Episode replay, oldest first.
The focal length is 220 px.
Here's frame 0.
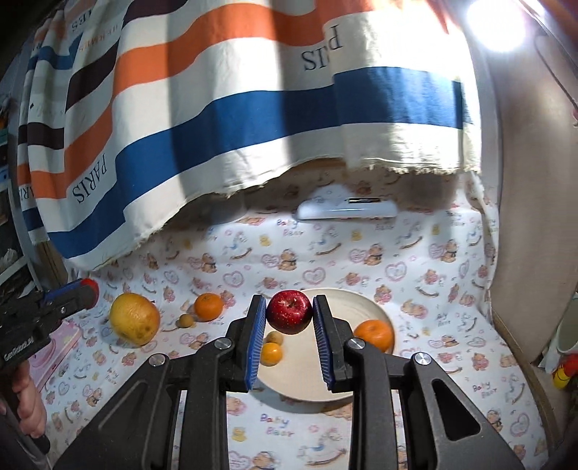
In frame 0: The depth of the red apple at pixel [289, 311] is 11.7 centimetres.
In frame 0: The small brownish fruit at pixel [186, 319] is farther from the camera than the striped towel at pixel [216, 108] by 12.2 centimetres.
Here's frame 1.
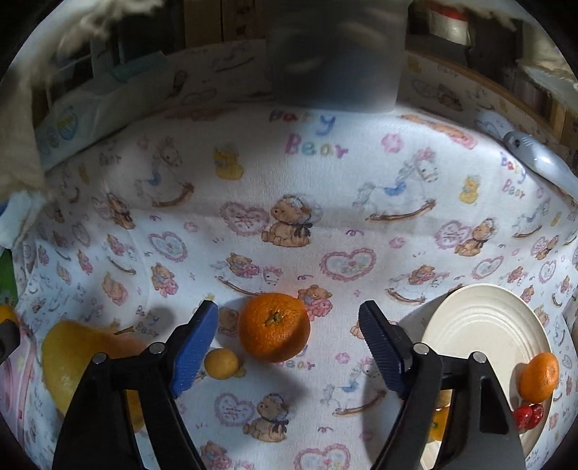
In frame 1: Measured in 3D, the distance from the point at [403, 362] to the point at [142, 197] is 16.5 centimetres.
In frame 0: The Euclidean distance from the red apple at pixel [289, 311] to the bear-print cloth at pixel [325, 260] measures 22.4 centimetres.
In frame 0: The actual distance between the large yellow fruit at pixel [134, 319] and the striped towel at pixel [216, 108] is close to 30.7 centimetres.
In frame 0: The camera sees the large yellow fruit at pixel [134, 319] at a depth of 25.9 centimetres.
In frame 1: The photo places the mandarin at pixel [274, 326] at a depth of 13.0 centimetres.
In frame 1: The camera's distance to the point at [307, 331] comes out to 14.0 centimetres.
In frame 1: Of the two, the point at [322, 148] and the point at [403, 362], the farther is the point at [322, 148].
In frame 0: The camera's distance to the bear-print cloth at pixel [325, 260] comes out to 33.4 centimetres.
